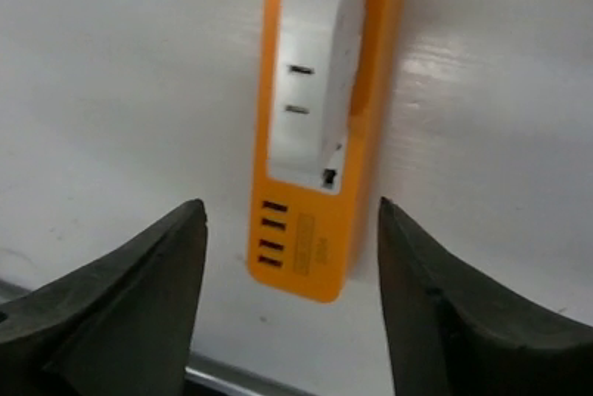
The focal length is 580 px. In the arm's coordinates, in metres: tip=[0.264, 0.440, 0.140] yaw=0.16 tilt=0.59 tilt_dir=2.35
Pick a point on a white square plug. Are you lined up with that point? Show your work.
White square plug: pixel (313, 74)
Going straight down, the gripper lands at: (403, 83)
Error right in the picture ≈ -0.007 m
Error up in the picture ≈ 0.027 m
Picture right, in the arm's axes = (cos(yaw), sin(yaw)) = (cos(0.16), sin(0.16)) = (0.987, 0.159)
Picture up, in the arm's axes = (-sin(yaw), cos(yaw)) = (-0.159, 0.987)
Move = error right × picture right + error up × picture up = -0.007 × (0.987, 0.159) + 0.027 × (-0.159, 0.987) = (-0.011, 0.026) m
Goal = tip + move = (0.264, 0.440) + (-0.011, 0.026) = (0.253, 0.466) m
Length of the move = √((-0.011)² + 0.026²) = 0.028 m
Lined up (within 0.02 m)? 0.028 ≥ 0.02, so no
